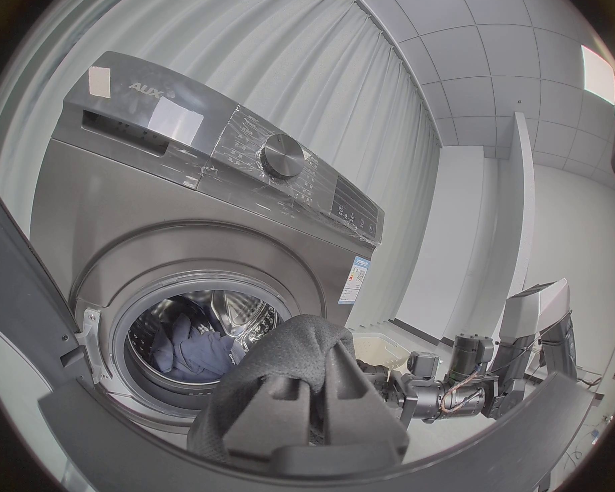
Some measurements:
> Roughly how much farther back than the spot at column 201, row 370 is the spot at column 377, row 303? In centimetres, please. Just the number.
138
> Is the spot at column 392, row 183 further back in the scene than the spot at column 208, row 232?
Yes.
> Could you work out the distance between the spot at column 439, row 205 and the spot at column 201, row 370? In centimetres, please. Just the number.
299
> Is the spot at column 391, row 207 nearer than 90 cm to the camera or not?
No.
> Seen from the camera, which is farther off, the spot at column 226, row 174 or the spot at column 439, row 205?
spot at column 439, row 205
